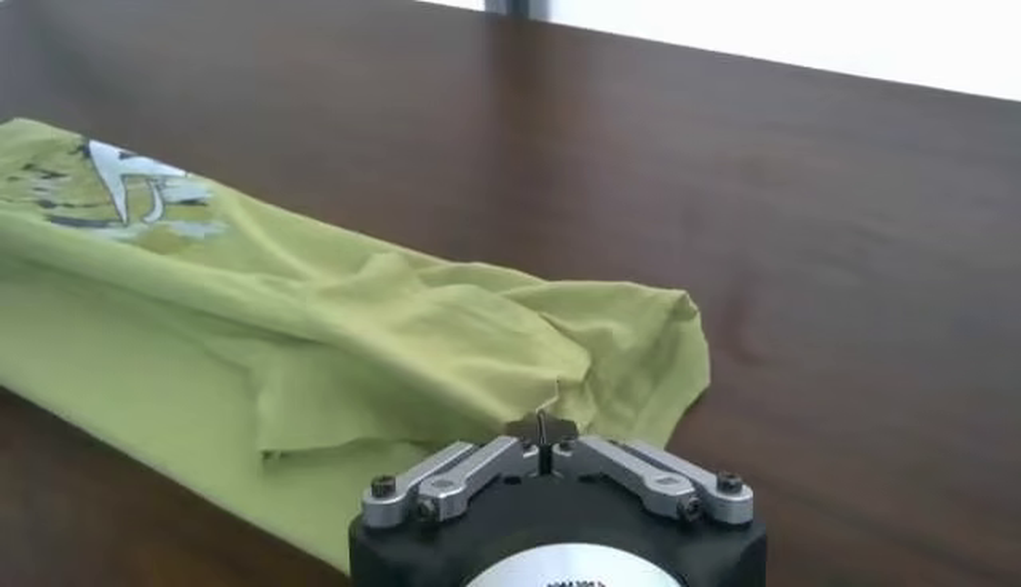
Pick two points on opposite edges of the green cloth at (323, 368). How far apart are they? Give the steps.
Physical size: about 19.1 cm
Endpoints: (280, 535), (359, 235)
Size in the image = sqrt((359 - 280)^2 + (535 - 235)^2) = 310 px
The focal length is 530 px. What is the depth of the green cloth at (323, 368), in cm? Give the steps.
Depth = focal length * physical size / size in the image = 530 * 19.1 / 310 = 32.7 cm
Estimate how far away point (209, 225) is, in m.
0.372
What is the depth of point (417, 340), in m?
0.292
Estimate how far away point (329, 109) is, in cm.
49.1
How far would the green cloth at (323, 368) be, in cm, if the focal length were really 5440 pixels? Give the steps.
Depth = focal length * physical size / size in the image = 5440 * 19.1 / 310 = 335.2 cm
